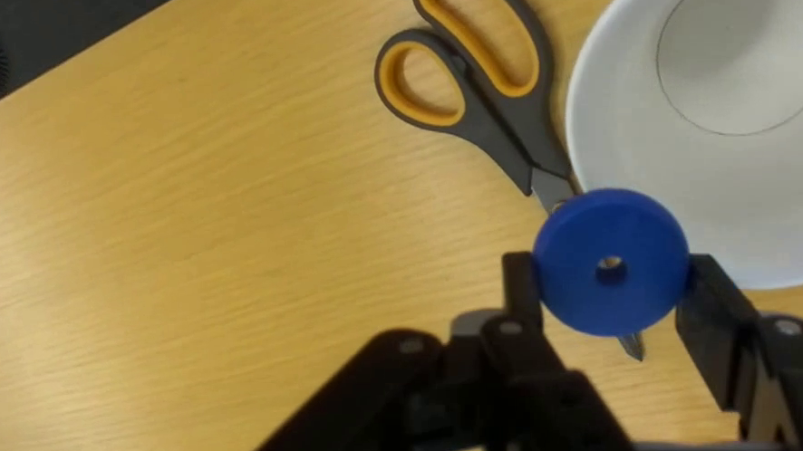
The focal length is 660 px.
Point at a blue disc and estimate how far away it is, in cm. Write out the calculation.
Pixel: (609, 253)
Edge pixels: (538, 275), (687, 248)
Span in pixels = sqrt((687 - 538)^2 + (275 - 248)^2) = 151 px
Physical span: about 3.5 cm
Distance = focal length * physical span / span in pixels = 660 * 3.5 / 151 = 15.3 cm
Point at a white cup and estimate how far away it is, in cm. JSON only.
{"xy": [774, 90], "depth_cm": 25.0}
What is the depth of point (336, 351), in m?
0.372
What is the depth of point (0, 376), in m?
0.485
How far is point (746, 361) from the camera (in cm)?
12.9
